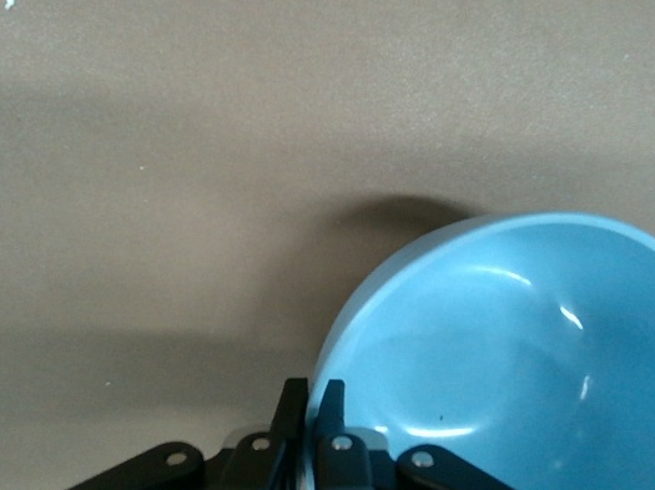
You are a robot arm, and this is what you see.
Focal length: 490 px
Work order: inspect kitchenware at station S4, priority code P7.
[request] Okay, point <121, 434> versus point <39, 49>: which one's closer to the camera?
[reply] Point <39, 49>, I think.
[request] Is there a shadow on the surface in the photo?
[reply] Yes, there is a dark shadow on the surface.
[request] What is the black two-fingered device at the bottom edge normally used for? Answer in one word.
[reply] Gripping
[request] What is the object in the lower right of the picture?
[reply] It is a blue bowl.
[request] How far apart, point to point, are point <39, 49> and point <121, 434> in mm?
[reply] Around 131 millimetres, point to point.
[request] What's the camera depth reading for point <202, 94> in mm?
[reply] Somewhere near 151 millimetres.
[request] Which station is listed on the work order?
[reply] Station S4
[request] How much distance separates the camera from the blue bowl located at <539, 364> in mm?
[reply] The blue bowl located at <539, 364> sits about 182 millimetres away.
